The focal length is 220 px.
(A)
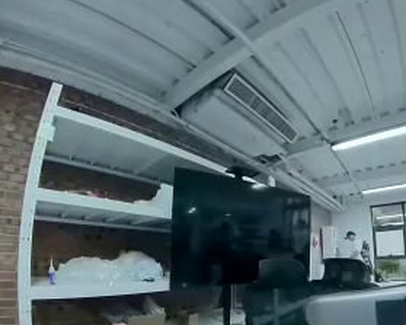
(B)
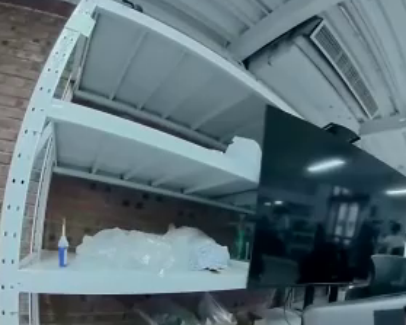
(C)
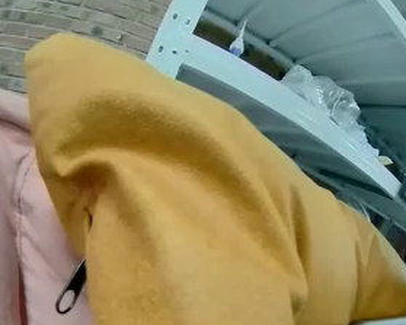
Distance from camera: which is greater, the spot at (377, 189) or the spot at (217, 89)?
the spot at (377, 189)
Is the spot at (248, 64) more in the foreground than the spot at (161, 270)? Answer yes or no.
no
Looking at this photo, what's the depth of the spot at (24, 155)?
0.15 meters
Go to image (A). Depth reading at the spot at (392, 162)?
3.80 meters
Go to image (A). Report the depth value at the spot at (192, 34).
1.86 meters
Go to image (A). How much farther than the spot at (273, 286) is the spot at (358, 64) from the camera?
0.82 meters
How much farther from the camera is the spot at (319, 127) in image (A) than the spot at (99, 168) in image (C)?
2.66 meters
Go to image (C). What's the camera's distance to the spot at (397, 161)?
1.40 meters
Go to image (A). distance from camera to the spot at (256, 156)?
3.33 meters
